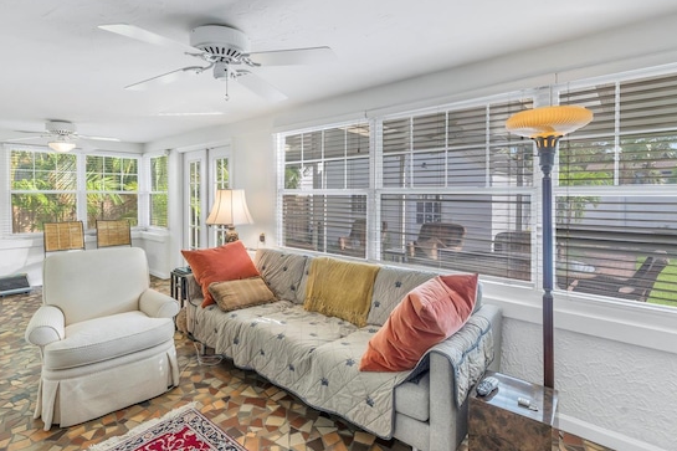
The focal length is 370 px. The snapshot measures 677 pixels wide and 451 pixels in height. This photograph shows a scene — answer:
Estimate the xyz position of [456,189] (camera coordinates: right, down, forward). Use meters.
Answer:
(0.86, -0.27, 2.71)

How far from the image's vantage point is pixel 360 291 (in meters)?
2.80

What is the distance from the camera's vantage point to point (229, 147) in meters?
4.65

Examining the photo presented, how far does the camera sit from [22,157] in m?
5.24

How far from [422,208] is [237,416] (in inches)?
77.3

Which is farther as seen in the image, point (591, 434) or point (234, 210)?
point (234, 210)

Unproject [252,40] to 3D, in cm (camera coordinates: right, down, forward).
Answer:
(-51, -109, 212)

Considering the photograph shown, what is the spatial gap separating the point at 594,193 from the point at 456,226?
86 cm

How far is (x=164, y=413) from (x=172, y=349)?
426 mm

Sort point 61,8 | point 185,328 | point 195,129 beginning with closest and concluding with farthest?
point 61,8 < point 185,328 < point 195,129

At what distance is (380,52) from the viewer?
7.76ft

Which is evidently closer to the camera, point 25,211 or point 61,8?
point 61,8

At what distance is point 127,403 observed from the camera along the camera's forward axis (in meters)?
2.35

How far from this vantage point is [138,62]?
2467 mm

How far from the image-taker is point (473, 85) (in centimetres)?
255

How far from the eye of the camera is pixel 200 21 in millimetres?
1882

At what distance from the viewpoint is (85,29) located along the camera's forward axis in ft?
6.47

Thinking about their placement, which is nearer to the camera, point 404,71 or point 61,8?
point 61,8

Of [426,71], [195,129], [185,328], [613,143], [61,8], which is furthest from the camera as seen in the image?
[195,129]

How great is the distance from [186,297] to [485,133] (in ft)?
9.39

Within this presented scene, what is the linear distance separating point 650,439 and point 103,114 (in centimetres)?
537

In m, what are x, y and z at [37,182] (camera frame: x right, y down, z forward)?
(-4.58, -0.66, 5.41)

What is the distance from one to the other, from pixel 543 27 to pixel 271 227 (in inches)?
118
